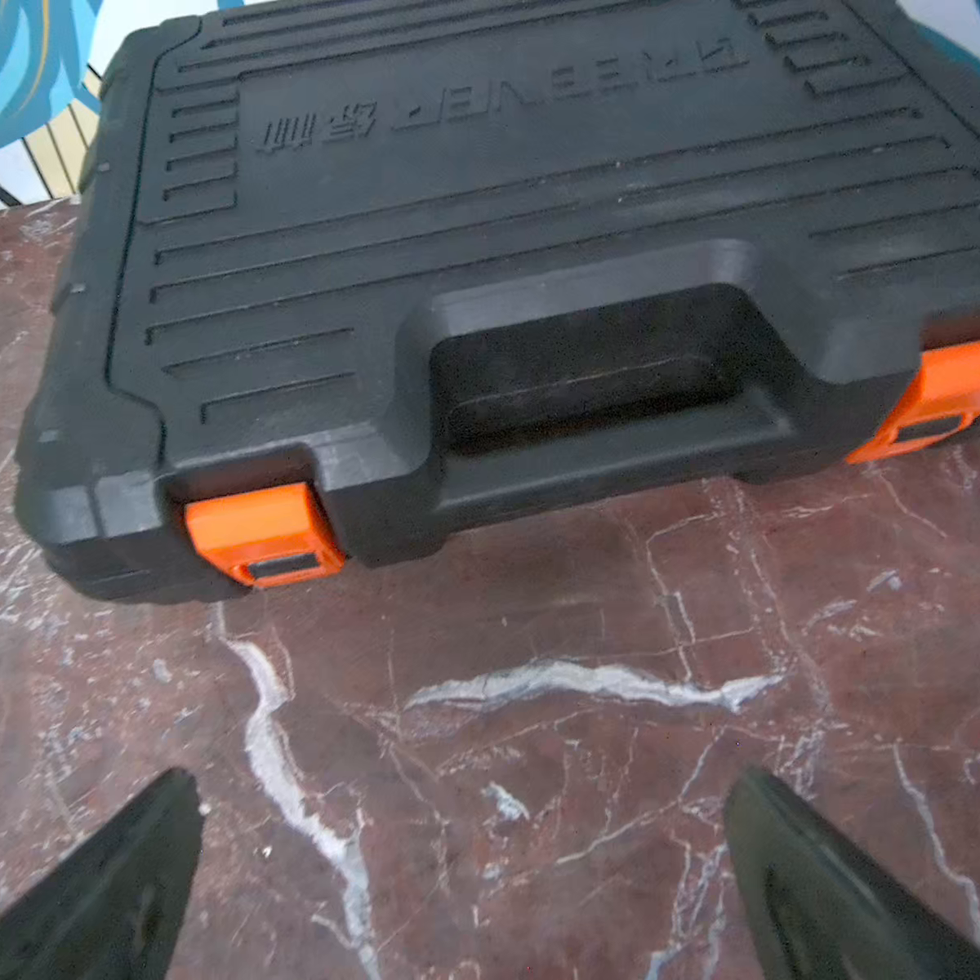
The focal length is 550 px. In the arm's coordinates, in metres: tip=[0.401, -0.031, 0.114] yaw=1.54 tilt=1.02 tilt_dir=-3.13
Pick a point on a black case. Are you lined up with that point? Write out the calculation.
Black case: at (539, 213)
Where the gripper would land if lowered straight down: (483, 818)
Error right in the picture ≈ 0.024 m
Error up in the picture ≈ 0.171 m
Picture right, in the arm's axes = (cos(yaw), sin(yaw)) = (cos(1.54), sin(1.54)) = (0.031, 1.000)
Picture up, in the arm's axes = (-sin(yaw), cos(yaw)) = (-1.000, 0.031)
Move = error right × picture right + error up × picture up = 0.024 × (0.031, 1.000) + 0.171 × (-1.000, 0.031) = (-0.170, 0.029) m
New position = tip + move = (0.401, -0.031) + (-0.170, 0.029) = (0.231, -0.002) m
Length of the move = √((-0.170)² + 0.029²) = 0.172 m
Lined up (within 0.02 m)? 0.172 ≥ 0.02, so no
